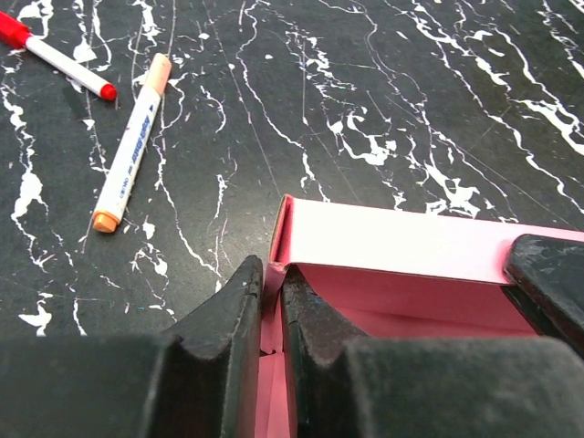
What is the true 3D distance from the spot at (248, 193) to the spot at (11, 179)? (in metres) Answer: ~0.126 metres
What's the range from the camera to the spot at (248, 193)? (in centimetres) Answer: ~21.1 centimetres
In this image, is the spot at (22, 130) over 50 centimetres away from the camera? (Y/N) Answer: N
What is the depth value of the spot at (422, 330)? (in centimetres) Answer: ~18.2 centimetres
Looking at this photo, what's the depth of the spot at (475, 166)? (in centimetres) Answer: ~23.5 centimetres
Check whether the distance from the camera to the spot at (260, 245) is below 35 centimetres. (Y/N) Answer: Y
